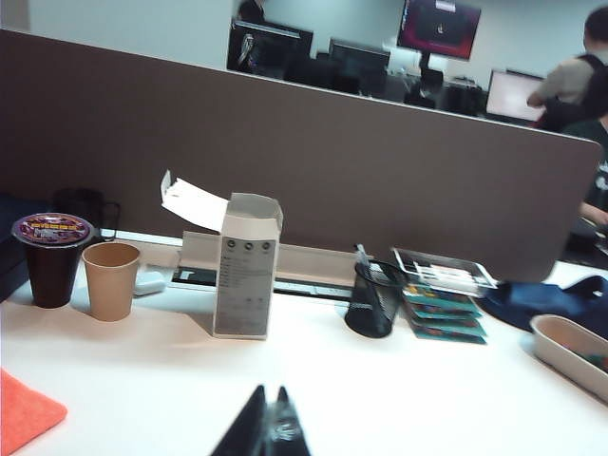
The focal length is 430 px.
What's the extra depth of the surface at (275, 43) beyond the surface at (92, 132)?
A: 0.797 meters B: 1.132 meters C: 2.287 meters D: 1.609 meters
C
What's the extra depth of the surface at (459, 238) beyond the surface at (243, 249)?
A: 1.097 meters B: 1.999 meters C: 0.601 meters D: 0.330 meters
D
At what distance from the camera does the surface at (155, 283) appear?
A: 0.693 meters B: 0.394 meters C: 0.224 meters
A
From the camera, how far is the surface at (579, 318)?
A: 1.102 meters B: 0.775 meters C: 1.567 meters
B
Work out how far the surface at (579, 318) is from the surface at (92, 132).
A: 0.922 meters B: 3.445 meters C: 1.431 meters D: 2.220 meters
A
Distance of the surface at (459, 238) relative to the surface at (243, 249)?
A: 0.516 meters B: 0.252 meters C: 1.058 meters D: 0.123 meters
A
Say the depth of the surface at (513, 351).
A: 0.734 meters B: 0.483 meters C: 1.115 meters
A
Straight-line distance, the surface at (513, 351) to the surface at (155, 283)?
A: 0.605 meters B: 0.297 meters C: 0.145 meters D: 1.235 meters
A
